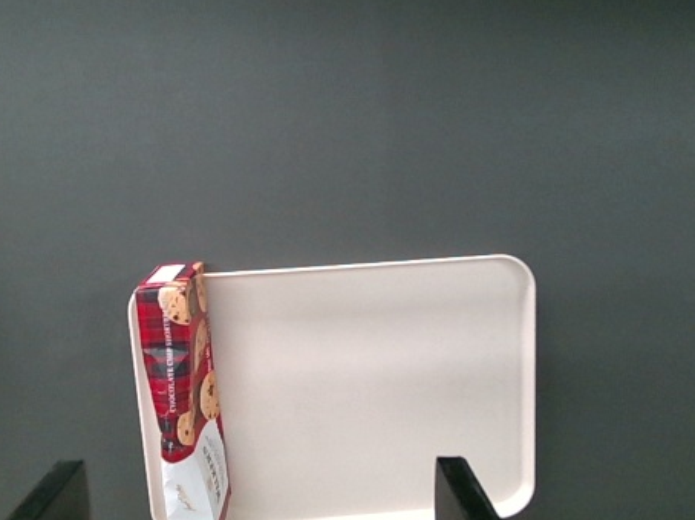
<question>From the fingertips, how far forward (along the gripper axis) is the box at (187, 403)?</question>
<answer>approximately 11.1 inches</answer>
<question>Should you shift left or right to be lined up with the box at (187, 403)?</question>
<answer>left</answer>
